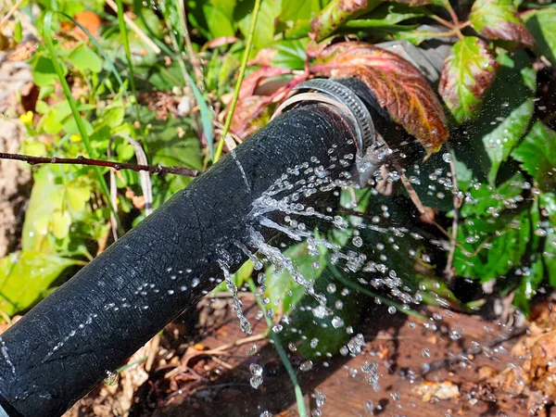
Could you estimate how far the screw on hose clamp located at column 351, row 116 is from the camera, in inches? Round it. About 16 inches from the camera.
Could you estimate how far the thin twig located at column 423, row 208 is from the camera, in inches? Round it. About 18 inches from the camera.
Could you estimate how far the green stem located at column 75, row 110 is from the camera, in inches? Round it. About 17 inches from the camera.
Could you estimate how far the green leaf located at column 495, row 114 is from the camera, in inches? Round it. About 18 inches from the camera.
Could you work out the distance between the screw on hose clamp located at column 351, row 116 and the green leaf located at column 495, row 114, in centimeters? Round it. They're about 9 centimeters apart.
